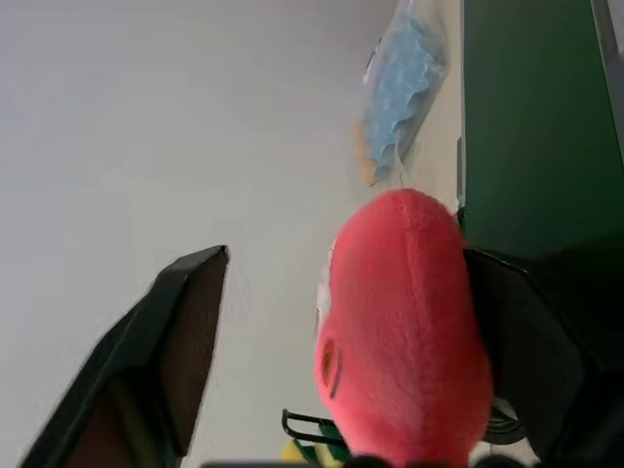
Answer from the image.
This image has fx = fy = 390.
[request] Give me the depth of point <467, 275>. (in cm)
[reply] 9.0
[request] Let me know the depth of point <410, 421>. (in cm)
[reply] 7.8
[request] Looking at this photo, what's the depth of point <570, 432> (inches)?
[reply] 2.5
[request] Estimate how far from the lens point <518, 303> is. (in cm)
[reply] 7.3
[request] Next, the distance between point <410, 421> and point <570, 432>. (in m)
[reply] 0.028
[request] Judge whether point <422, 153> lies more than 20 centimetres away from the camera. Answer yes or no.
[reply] Yes
